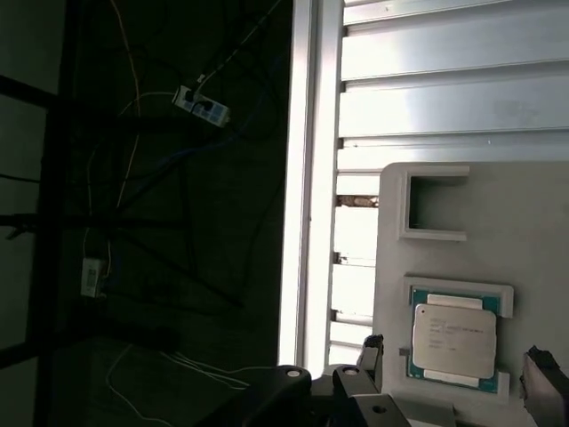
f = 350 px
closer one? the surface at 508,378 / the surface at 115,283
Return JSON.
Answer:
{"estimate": "surface at 508,378"}
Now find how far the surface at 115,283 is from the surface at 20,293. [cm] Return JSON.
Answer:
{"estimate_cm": 35.5}
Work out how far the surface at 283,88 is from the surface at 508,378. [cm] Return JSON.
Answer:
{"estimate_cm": 95.9}
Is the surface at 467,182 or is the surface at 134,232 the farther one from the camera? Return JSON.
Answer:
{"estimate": "surface at 134,232"}
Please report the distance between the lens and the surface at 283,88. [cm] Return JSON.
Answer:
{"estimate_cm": 101.3}
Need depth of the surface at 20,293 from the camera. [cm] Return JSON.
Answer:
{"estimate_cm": 127.5}
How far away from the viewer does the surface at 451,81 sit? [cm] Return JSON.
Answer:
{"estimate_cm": 20.5}
